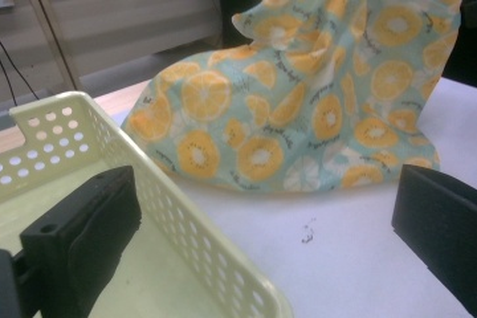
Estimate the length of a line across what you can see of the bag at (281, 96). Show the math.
Physical size: about 32.0 cm
Opposite edges: (141, 96), (428, 96)
Size in pixels = 428 - 141 = 287 px
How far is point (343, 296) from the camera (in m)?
0.216
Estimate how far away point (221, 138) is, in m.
0.265
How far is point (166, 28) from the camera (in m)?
1.558
